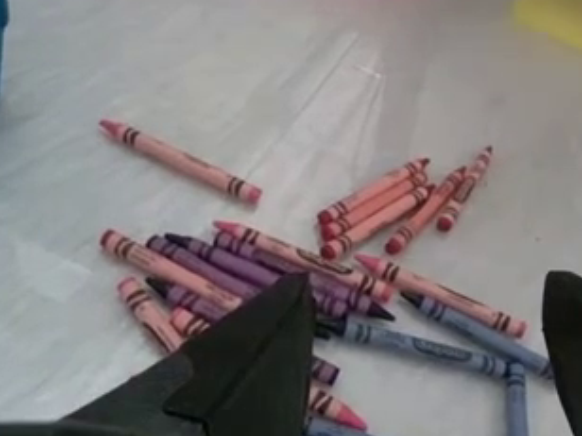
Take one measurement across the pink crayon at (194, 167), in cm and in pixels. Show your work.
Real size ≈ 9.3 cm
Endpoints: (101, 124), (259, 198)
Size in the image = √((259 − 101)² + (198 − 124)²) = 174 px
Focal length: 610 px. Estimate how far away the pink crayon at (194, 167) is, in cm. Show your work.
Distance = focal length × real size ÷ size in the image = 610 × 9.3 ÷ 174 = 32.6 cm
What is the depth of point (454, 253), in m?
0.342
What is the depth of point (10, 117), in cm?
30.9
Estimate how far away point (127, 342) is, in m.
0.248
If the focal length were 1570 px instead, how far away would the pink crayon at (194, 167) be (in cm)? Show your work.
Distance = focal length × real size ÷ size in the image = 1570 × 9.3 ÷ 174 = 83.9 cm
